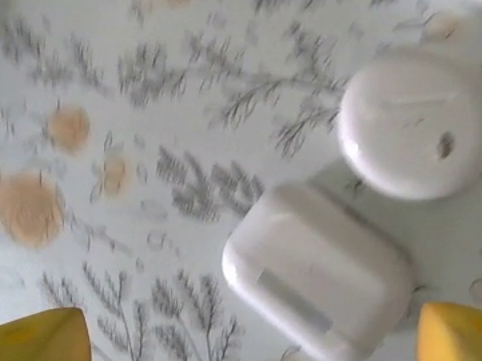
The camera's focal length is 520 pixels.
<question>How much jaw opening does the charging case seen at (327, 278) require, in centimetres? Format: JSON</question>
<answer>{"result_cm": 5.8}</answer>
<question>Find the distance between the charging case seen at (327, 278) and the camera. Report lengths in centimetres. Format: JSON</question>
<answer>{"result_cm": 16.4}</answer>
